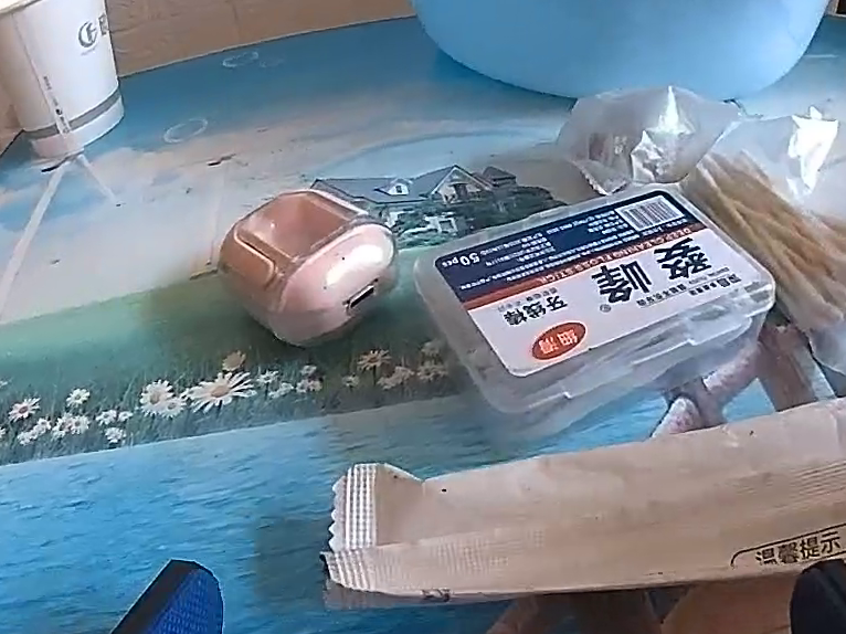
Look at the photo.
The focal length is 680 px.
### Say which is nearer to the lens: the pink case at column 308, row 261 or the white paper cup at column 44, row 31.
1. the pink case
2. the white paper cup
1

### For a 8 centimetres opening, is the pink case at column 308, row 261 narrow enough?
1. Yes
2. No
1

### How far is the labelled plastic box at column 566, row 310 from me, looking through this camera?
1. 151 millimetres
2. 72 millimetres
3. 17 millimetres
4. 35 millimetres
1

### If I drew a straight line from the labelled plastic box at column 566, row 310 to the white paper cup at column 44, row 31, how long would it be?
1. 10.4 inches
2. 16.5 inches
1

